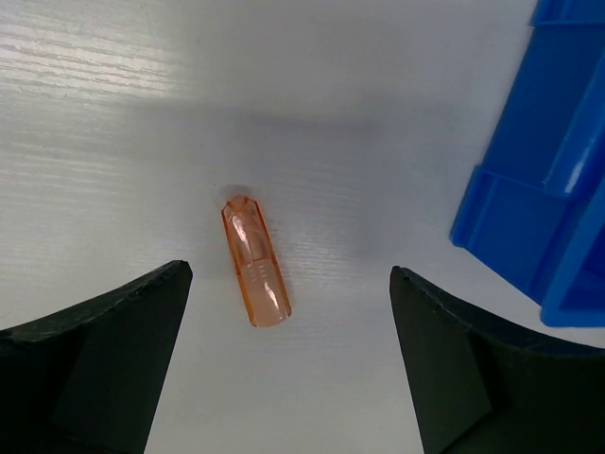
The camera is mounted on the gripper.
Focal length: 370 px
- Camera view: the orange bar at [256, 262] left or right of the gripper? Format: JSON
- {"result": "left"}
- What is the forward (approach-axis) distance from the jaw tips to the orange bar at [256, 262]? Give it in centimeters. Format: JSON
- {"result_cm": 3.7}
